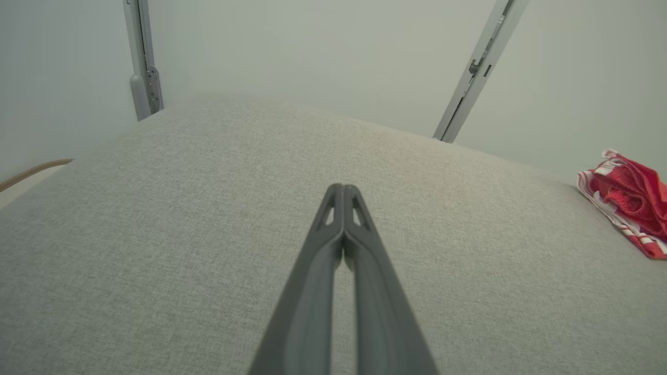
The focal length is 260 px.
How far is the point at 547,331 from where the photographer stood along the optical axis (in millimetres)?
220

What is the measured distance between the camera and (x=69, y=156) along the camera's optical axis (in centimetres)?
57.5

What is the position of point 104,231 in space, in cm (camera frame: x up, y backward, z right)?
(-3.6, -20.6, -18.6)

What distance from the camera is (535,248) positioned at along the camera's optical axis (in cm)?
29.2

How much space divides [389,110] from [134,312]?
0.807m

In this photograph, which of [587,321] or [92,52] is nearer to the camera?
[587,321]

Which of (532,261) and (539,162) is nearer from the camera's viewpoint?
(532,261)

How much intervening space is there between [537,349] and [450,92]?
2.434 feet

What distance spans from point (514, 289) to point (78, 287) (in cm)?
35.9

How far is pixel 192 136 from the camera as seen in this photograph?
33.3 cm

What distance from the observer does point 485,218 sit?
1.035ft

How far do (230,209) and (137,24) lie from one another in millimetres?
821

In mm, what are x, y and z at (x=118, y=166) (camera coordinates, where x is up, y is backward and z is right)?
(23, -267, -227)

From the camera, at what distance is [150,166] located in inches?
10.76

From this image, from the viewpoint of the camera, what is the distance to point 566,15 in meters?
0.630

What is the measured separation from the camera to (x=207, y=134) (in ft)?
1.117

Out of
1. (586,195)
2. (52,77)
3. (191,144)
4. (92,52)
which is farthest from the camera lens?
(92,52)

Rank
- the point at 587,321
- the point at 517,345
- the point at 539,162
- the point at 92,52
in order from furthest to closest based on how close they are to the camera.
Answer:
the point at 539,162, the point at 92,52, the point at 587,321, the point at 517,345

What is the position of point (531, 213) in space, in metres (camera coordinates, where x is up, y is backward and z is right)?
(-0.036, -0.347, 0.271)

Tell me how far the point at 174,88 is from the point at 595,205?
114.9 cm

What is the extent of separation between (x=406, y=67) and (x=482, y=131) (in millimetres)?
334

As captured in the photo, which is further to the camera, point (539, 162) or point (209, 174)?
point (539, 162)

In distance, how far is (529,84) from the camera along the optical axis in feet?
2.423
